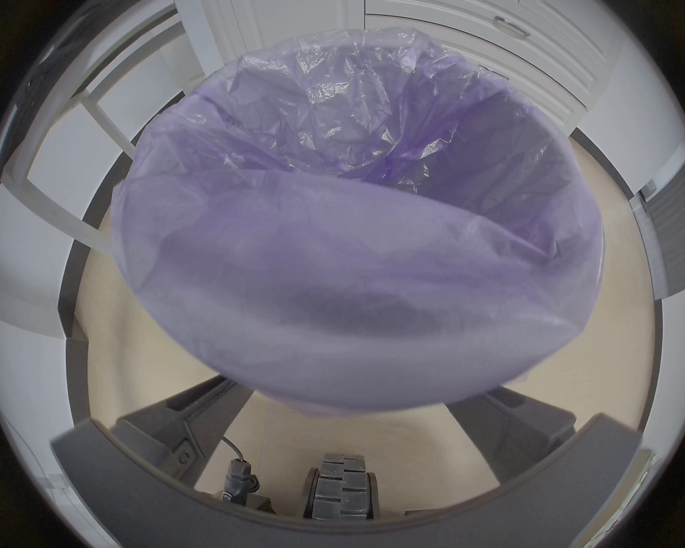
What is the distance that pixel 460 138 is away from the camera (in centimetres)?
10.6

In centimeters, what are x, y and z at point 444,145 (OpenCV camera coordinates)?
(8.2, -10.4, 11.9)

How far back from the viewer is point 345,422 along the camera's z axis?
218mm

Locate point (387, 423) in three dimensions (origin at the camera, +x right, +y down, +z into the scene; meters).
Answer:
(0.065, 0.211, 0.214)

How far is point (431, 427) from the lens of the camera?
207 millimetres

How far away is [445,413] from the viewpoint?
0.695 ft

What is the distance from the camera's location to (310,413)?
0.734 ft

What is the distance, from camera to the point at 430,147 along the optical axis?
127mm

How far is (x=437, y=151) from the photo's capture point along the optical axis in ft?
0.411

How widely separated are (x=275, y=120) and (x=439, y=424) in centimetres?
40.8

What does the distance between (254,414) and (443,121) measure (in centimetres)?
40.9

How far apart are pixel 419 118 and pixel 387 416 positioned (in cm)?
34.1

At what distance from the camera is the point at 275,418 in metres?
0.221

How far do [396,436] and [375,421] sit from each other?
0.135ft

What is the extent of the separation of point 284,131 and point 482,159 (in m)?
0.154

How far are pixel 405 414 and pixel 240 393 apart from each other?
246 millimetres

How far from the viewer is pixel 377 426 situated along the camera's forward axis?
0.214m

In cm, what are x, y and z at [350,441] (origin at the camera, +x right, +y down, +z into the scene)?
(1.1, 23.8, 20.8)
